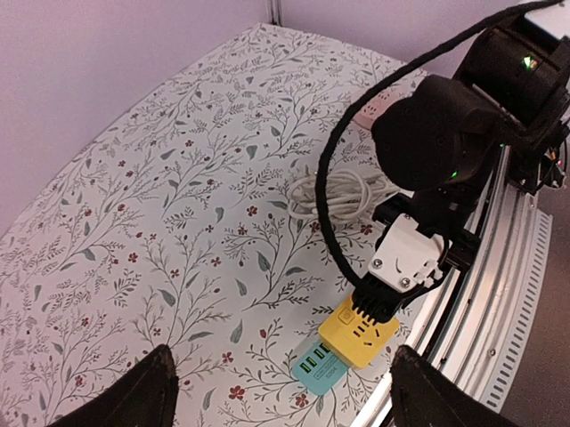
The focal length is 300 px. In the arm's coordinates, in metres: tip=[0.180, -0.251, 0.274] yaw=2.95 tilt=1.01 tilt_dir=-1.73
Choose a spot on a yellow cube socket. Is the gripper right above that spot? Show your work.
Yellow cube socket: pixel (354, 340)
Going straight down, the gripper lands at: (294, 377)
Gap right in the picture ≈ 0.057 m
Gap up in the picture ≈ 0.032 m
Picture right, in the arm's axes = (cos(yaw), sin(yaw)) = (cos(2.95), sin(2.95)) = (-0.982, 0.190)
Picture up, in the arm's axes = (-sin(yaw), cos(yaw)) = (-0.190, -0.982)
Move = gap right · picture right + gap up · picture up = 0.057 · (-0.982, 0.190) + 0.032 · (-0.190, -0.982) = (-0.062, -0.021) m
New position = tip + move = (0.180, -0.251) + (-0.062, -0.021) = (0.118, -0.272) m
Distance to move = √((-0.062)² + (-0.021)²) = 0.065 m
Lined up (within 0.02 m)? 0.065 ≥ 0.02, so no
